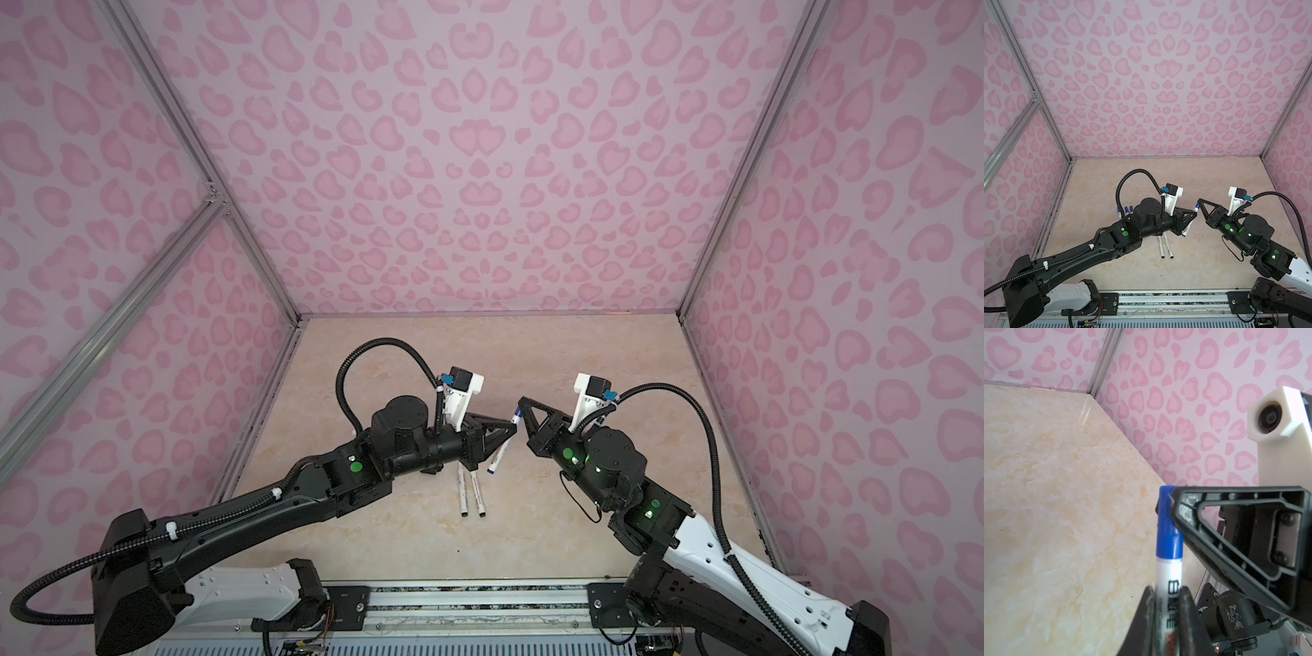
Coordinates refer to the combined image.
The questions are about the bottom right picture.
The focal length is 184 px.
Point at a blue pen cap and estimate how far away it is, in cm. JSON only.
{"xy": [1167, 532], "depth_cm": 8.7}
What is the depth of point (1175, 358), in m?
0.580
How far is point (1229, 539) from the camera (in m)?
0.130
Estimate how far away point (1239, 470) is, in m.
0.601
